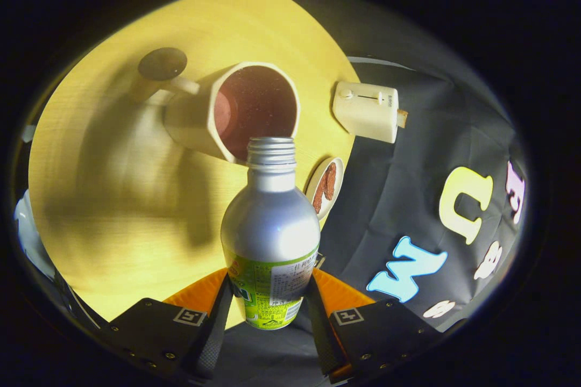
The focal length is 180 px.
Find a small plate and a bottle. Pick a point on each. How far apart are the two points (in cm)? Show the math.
Small plate: at (324, 186), depth ~ 47.5 cm
Bottle: at (270, 236), depth ~ 8.6 cm
Gap across the image ~ 16.7 cm
Depth gap = 47.5 - 8.6 = 38.9 cm
Distance = sqrt(gap across the image**2 + depth gap**2) = sqrt(16.7**2 + 38.9**2) = 42.3 cm
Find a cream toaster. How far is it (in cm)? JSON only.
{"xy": [366, 110], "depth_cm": 30.1}
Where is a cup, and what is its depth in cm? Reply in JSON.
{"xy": [238, 110], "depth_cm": 19.0}
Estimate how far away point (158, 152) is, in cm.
17.1
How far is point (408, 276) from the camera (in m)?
0.51
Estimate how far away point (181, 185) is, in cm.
20.8
